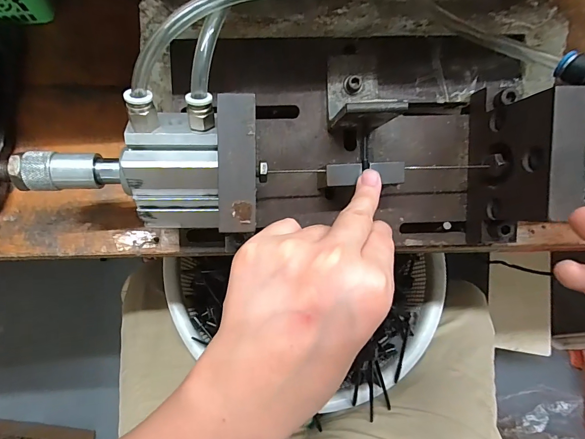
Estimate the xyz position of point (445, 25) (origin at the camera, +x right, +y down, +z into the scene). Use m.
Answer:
(0.104, -0.133, 0.260)

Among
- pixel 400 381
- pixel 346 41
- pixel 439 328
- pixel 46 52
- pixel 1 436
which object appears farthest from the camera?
pixel 1 436

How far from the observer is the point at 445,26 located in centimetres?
26.0

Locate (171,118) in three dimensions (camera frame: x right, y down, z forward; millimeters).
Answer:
(-69, -56, 194)

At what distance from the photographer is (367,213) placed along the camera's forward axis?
189 millimetres

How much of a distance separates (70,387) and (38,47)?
927 millimetres

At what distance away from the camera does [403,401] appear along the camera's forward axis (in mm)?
402

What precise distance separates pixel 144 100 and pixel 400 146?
0.575 ft

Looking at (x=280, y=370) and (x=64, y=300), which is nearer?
(x=280, y=370)

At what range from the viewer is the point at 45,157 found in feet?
0.642

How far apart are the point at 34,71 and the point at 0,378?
937 mm

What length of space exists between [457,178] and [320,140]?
4.11 inches

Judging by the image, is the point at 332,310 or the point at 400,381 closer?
the point at 332,310

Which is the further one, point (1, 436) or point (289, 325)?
point (1, 436)

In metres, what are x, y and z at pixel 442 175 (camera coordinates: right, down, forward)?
(0.107, -0.031, 0.268)

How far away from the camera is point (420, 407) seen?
395 mm

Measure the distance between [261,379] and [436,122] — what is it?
21.7cm

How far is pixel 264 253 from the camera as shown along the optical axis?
0.154 metres

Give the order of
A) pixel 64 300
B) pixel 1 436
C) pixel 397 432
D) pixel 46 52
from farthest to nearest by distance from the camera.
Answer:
pixel 64 300
pixel 1 436
pixel 397 432
pixel 46 52

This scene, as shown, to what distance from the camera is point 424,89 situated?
26.3cm

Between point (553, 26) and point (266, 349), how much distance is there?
0.318 meters

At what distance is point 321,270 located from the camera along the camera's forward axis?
14.2cm

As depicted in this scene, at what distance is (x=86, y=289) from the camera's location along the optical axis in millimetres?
943
